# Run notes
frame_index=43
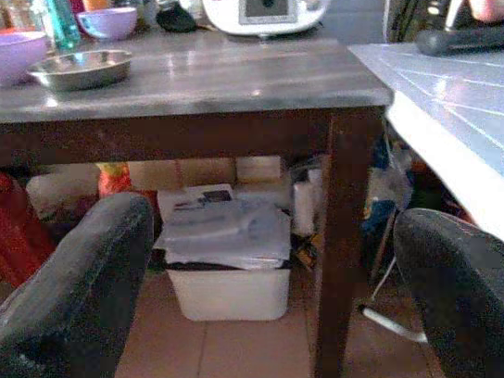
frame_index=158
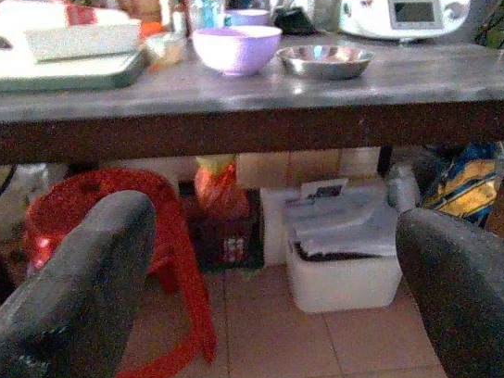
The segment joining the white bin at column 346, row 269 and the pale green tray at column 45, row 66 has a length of 78.4cm.
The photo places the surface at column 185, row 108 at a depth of 46.4cm.
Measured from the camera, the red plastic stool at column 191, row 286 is 80.1cm away.
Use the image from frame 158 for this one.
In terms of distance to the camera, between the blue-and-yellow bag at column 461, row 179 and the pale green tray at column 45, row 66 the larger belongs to the blue-and-yellow bag.
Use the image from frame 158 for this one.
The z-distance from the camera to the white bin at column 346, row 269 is 96.2cm.
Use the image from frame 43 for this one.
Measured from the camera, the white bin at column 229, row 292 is 94.9cm away.
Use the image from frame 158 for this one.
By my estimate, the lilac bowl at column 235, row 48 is 52.0cm from the camera.
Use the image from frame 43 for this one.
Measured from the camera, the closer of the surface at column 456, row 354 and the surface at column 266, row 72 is the surface at column 456, row 354.
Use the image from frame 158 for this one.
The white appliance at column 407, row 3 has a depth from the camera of 81.4cm.
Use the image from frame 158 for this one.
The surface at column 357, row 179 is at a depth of 109.6cm.
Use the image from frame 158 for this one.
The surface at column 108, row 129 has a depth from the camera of 46.6cm.
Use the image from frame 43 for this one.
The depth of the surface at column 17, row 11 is 68.0cm.
